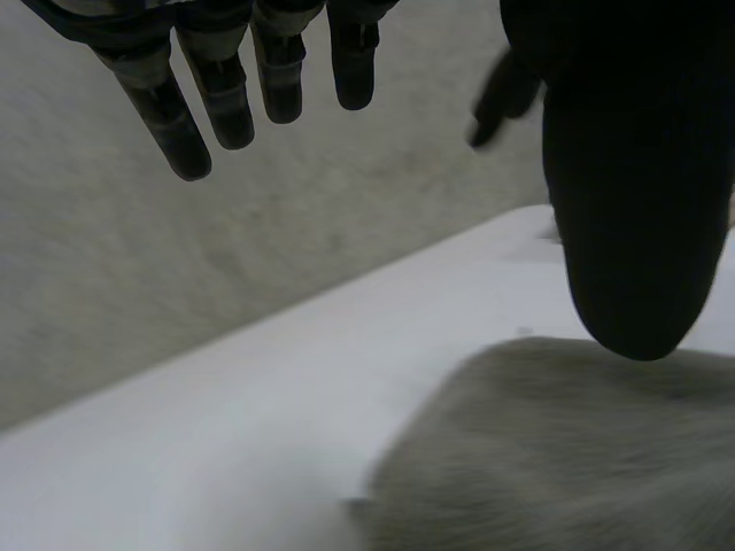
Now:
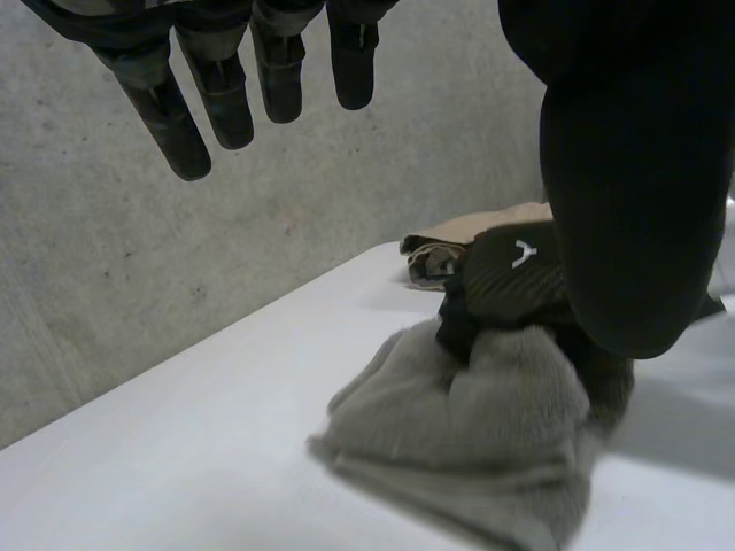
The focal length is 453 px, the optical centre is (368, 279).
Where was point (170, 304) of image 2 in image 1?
[309, 249]
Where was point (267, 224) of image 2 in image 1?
[404, 178]
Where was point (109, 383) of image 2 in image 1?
[253, 317]
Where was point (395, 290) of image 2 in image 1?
[538, 246]
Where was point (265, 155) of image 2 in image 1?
[407, 107]
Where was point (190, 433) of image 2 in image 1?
[324, 358]
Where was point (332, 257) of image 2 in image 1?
[468, 218]
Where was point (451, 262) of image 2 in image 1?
hidden
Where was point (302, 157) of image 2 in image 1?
[443, 111]
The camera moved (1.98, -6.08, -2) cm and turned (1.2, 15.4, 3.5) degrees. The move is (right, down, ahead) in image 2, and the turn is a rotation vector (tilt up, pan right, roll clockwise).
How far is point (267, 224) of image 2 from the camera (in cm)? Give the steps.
Match in image 1: (404, 178)
Lens distortion: small
With the camera's turn undone = (404, 178) rotated by (-1.2, -15.4, -3.5) degrees = (275, 188)
Disparity in y = 188 - 224 = -36 px
Pixels from centre = 188 - 279 = -91 px
Depth = (focal length * move down - pixels from centre * move ahead) / disparity = (453 * (-6.08) - (-91) * (-2)) / (-36) = (-2754.24 - 182) / (-36) = -2936.24 / (-36) = 81.6 cm
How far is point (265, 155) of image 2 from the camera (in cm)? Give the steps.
Match in image 1: (407, 107)
Lens distortion: small
With the camera's turn undone = (407, 107) rotated by (-1.2, -15.4, -3.5) degrees = (274, 117)
Disparity in y = 117 - 155 = -38 px
Pixels from centre = 117 - 279 = -162 px
Depth = (focal length * move down - pixels from centre * move ahead) / disparity = (453 * (-6.08) - (-162) * (-2)) / (-38) = (-2754.24 - 324) / (-38) = -3078.24 / (-38) = 81.0 cm
